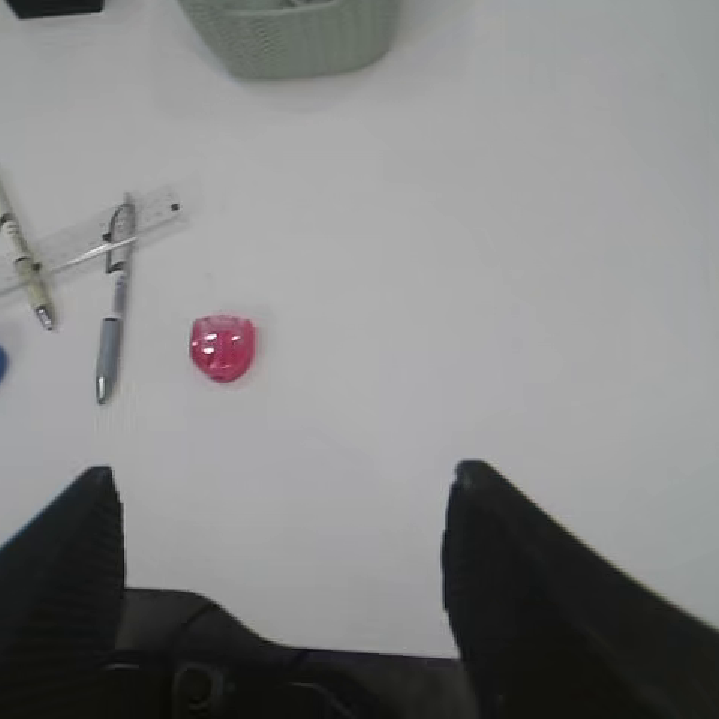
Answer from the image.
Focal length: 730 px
Right now, the pen at (x=5, y=223) is 442 millimeters from the gripper tips.
Along the tool axis, the ruler sits beyond the tool tip by 377 millimeters.
The arm's lateral step to align the jaws with the ruler is 134 millimeters left.
